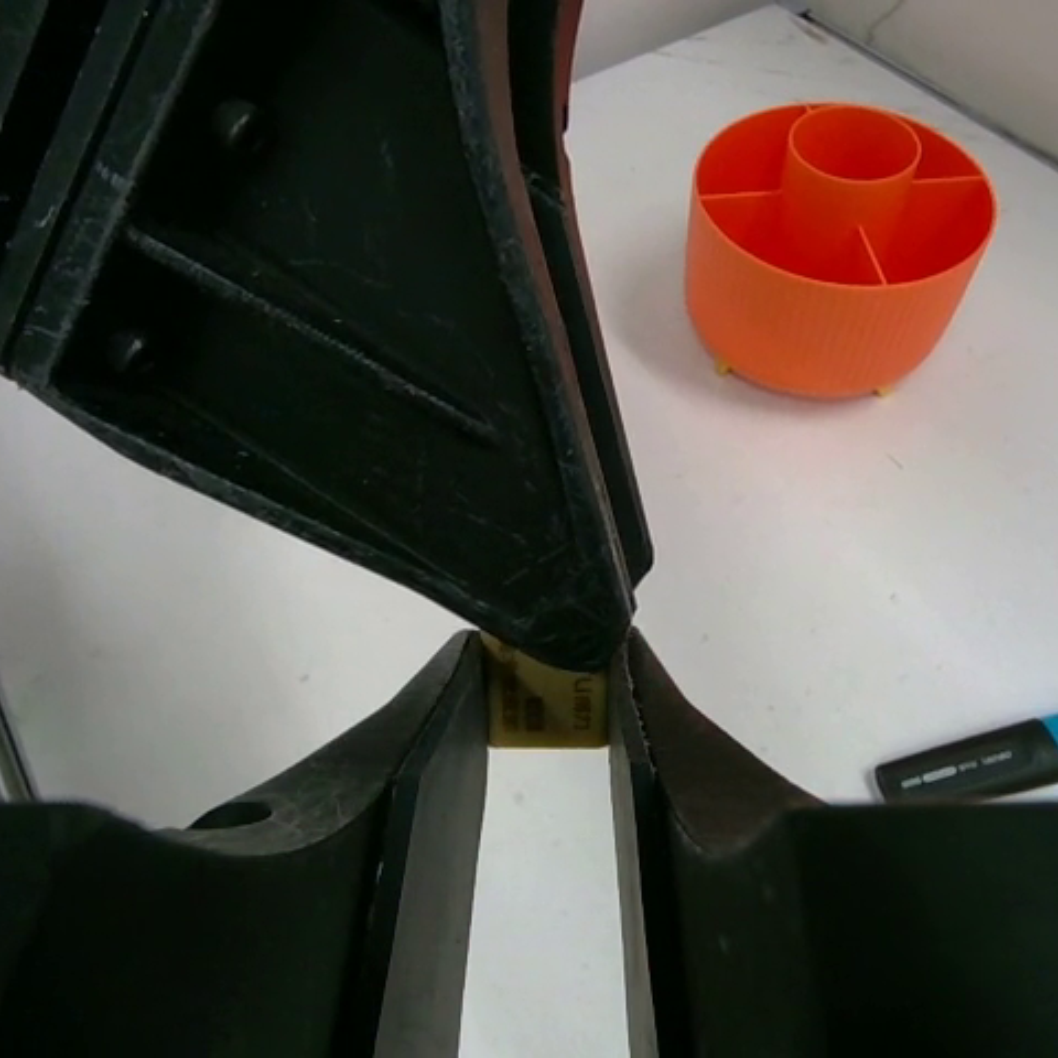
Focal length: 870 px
Quick check: how far is the blue-capped highlighter at (x=1030, y=754) from the orange desk organiser at (x=838, y=219)?

25.0 centimetres.

In the real world, how wide is the orange desk organiser?

13.3 centimetres.

